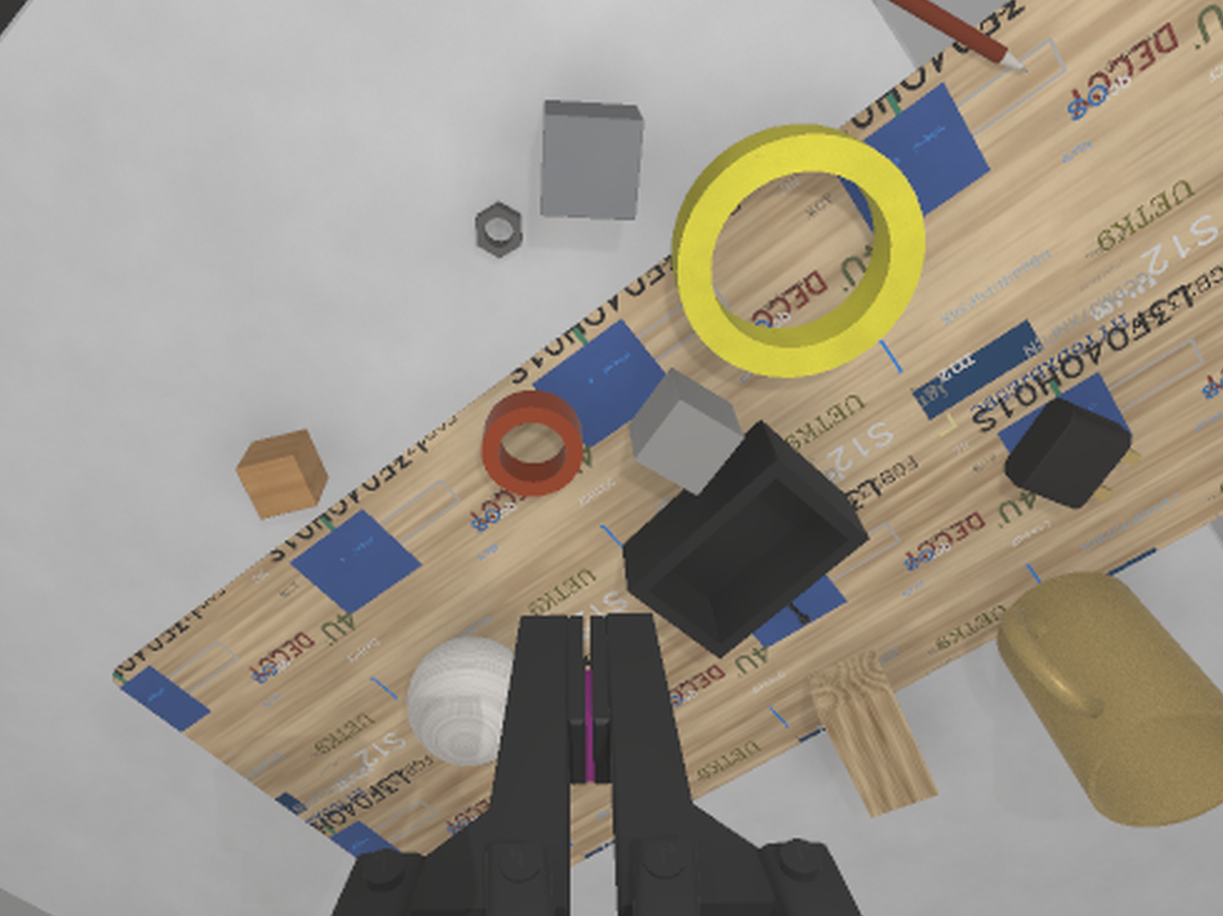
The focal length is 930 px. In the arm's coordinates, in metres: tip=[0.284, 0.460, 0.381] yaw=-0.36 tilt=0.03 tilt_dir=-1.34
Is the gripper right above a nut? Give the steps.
Nut: pixel (488, 241)
Spot straight below the gripper: (565, 202)
Offset right in the image ~ -0.033 m
Offset up in the image ~ -0.014 m
Image right, in the arm's axes = (cos(yaw), sin(yaw)) = (cos(-0.36), sin(-0.36)) = (0.936, -0.352)
Image up, in the arm's axes = (-sin(yaw), cos(yaw)) = (0.352, 0.936)
Move = offset right * image right + offset up * image up = -0.033 * (0.936, -0.352) + (-0.014) * (0.352, 0.936) = (-0.036, -0.001) m
Goal = tip + move = (0.284, 0.460) + (-0.036, -0.001) = (0.248, 0.459) m
Length of the move = sqrt((-0.036)**2 + (-0.001)**2) = 0.036 m
Lined up (within 0.02 m)? 0.036 >= 0.02, so no
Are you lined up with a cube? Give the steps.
Cube: pixel (591, 161)
Spot straight below the gripper: (565, 202)
Offset right in the image ~ 0.010 m
Offset up in the image ~ 0.024 m
Image right, in the arm's axes = (cos(yaw), sin(yaw)) = (cos(-0.36), sin(-0.36)) = (0.936, -0.352)
Image up, in the arm's axes = (-sin(yaw), cos(yaw)) = (0.352, 0.936)
Move = offset right * image right + offset up * image up = 0.010 * (0.936, -0.352) + 0.024 * (0.352, 0.936) = (0.018, 0.019) m
Goal = tip + move = (0.284, 0.460) + (0.018, 0.019) = (0.302, 0.479) m
Length of the move = sqrt(0.018**2 + 0.019**2) = 0.026 m
Lined up (within 0.02 m)? 0.026 >= 0.02, so no
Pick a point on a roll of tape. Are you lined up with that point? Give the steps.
Roll of tape: pixel (531, 471)
Spot straight below the gripper: (565, 202)
Offset right in the image ~ -0.020 m
Offset up in the image ~ -0.127 m
Image right, in the arm's axes = (cos(yaw), sin(yaw)) = (cos(-0.36), sin(-0.36)) = (0.936, -0.352)
Image up, in the arm's axes = (-sin(yaw), cos(yaw)) = (0.352, 0.936)
Move = offset right * image right + offset up * image up = -0.020 * (0.936, -0.352) + (-0.127) * (0.352, 0.936) = (-0.063, -0.112) m
Goal = tip + move = (0.284, 0.460) + (-0.063, -0.112) = (0.221, 0.348) m
Length of the move = sqrt((-0.063)**2 + (-0.112)**2) = 0.129 m
Lined up (within 0.02 m)? 0.129 >= 0.02, so no
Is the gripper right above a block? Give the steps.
Block: pixel (283, 474)
Spot straight below the gripper: (565, 202)
Offset right in the image ~ -0.134 m
Offset up in the image ~ -0.113 m
Image right, in the arm's axes = (cos(yaw), sin(yaw)) = (cos(-0.36), sin(-0.36)) = (0.936, -0.352)
Image up, in the arm's axes = (-sin(yaw), cos(yaw)) = (0.352, 0.936)
Move = offset right * image right + offset up * image up = -0.134 * (0.936, -0.352) + (-0.113) * (0.352, 0.936) = (-0.165, -0.059) m
Goal = tip + move = (0.284, 0.460) + (-0.165, -0.059) = (0.119, 0.401) m
Length of the move = sqrt((-0.165)**2 + (-0.059)**2) = 0.175 m
Lined up (within 0.02 m)? 0.175 >= 0.02, so no
